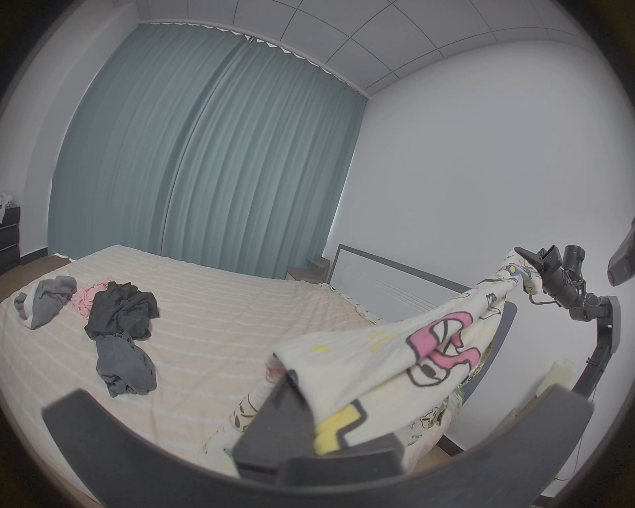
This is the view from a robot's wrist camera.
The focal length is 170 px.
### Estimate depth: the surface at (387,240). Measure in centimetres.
122.6 centimetres.

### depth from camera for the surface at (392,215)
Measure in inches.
48.4 inches.

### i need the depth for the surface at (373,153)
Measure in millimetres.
1552 millimetres.

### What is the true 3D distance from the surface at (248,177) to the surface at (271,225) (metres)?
0.526 metres.

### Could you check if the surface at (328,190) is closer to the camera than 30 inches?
No.

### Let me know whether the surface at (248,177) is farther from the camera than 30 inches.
Yes.

